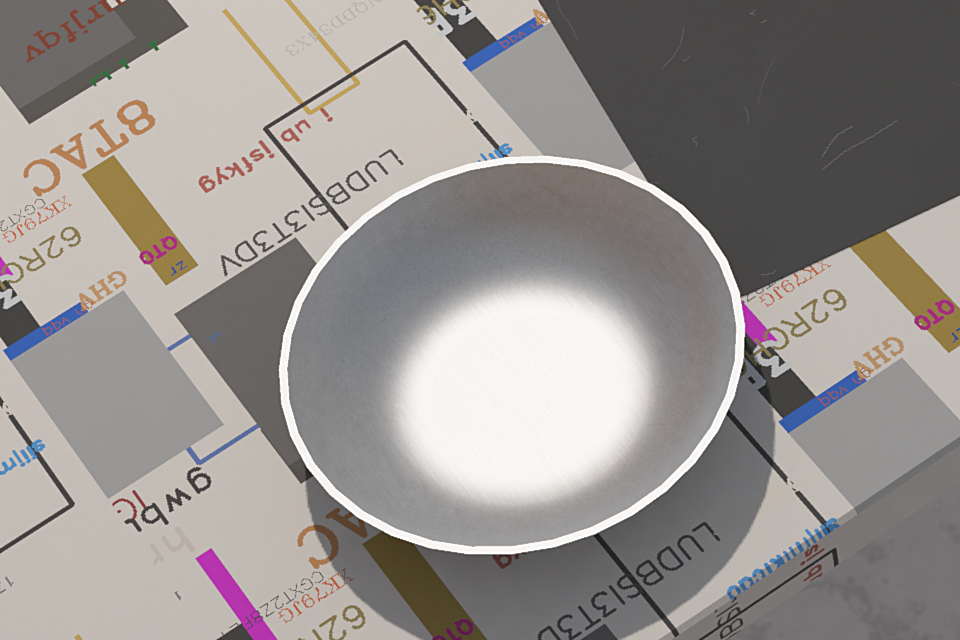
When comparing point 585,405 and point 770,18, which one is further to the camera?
point 770,18

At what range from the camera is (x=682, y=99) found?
133.6 cm

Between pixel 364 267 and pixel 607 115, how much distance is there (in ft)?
0.409

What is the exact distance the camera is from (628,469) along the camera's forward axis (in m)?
1.238

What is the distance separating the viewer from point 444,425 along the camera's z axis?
1.267m

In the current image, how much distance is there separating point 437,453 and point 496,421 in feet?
0.083

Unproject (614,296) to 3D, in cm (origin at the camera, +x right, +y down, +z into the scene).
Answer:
(5.1, -0.9, 128.3)

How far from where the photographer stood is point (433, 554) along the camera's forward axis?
124.2cm

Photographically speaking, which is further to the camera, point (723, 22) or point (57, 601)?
point (723, 22)

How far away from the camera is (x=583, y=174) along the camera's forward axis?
1.282 metres

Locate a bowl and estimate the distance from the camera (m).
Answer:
(512, 355), 1.279 m

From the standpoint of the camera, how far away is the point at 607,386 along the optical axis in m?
1.265

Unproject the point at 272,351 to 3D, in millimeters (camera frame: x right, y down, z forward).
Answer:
(-81, 12, 1304)

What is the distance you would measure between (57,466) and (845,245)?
31.4cm

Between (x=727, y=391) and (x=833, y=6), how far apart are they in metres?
0.209

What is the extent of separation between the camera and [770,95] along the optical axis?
133.0 centimetres

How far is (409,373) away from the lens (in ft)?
4.208

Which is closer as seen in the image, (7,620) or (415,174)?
(7,620)
